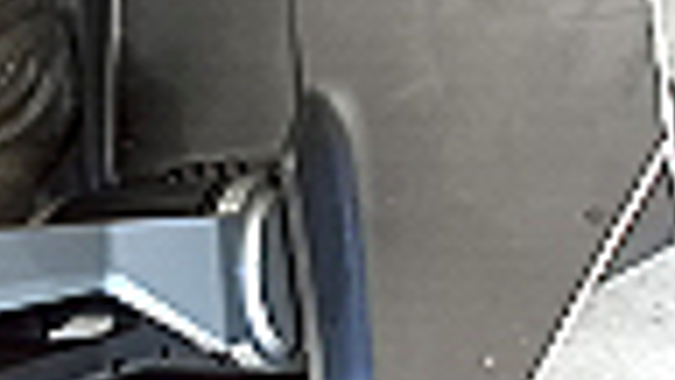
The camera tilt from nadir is 20 deg.
